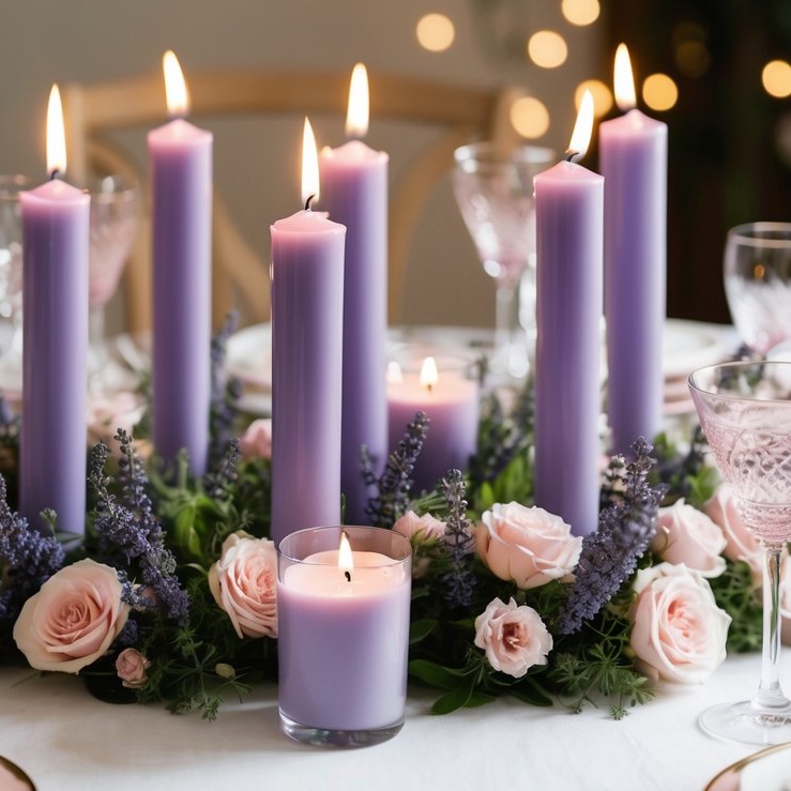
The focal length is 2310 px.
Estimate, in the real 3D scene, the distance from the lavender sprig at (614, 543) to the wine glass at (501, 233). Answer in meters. 0.6
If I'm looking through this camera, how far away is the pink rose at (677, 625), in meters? 1.1
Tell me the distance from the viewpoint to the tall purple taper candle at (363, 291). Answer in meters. 1.2
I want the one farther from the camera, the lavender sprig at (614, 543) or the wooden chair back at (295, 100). wooden chair back
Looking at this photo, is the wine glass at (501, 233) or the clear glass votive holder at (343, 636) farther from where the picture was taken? wine glass
